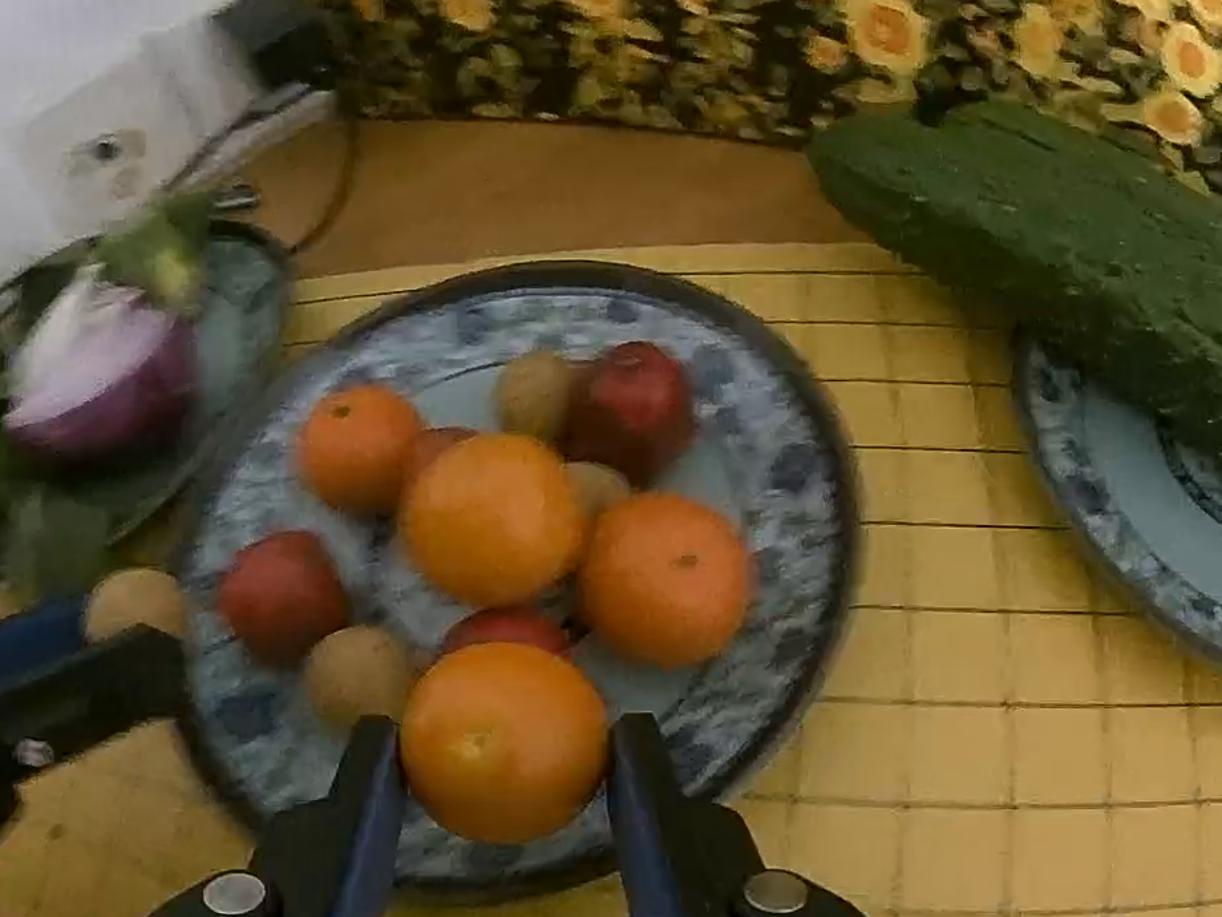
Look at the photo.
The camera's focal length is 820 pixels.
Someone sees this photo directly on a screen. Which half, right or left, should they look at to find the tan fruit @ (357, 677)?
Left.
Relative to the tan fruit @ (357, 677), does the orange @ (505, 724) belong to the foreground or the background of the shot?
The foreground.
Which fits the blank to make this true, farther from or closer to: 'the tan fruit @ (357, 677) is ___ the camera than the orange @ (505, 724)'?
Farther from.
